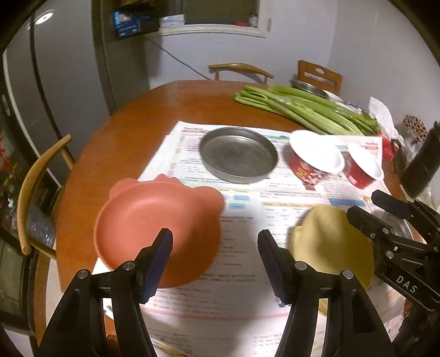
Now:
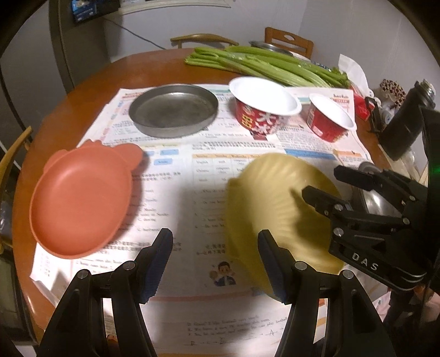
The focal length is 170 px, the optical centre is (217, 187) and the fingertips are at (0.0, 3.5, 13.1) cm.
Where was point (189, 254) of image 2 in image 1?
[260, 284]
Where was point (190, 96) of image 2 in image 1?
[250, 141]
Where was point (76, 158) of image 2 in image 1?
[150, 191]
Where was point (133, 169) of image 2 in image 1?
[217, 212]
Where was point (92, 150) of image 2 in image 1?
[168, 186]
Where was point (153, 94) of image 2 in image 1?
[216, 134]
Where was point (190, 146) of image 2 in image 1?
[258, 193]
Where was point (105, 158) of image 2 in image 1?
[184, 196]
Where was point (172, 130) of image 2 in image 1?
[241, 177]
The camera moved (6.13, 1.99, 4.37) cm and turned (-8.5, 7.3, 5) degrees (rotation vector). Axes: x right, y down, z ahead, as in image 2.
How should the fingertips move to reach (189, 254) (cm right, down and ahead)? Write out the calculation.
In image 1: (260, 284)
Lens distortion: too large to triangulate
Depth by eye ≈ 14.3 cm
Right of the camera ≈ -2.5 cm
Down from the camera ≈ 6.1 cm
Offset = (right, down, depth) - fingertips = (-2.5, 6.1, 14.3) - (0.0, 3.5, 13.1) = (-2.5, 2.6, 1.2) cm
Between the fingers? no
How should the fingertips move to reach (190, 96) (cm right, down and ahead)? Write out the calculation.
In image 1: (250, 141)
Lens distortion: too large to triangulate
Depth by eye ≈ 27.3 cm
Right of the camera ≈ -4.8 cm
Down from the camera ≈ -16.5 cm
Offset = (right, down, depth) - fingertips = (-4.8, -16.5, 27.3) - (0.0, 3.5, 13.1) = (-4.8, -20.0, 14.2) cm
Between the fingers? no
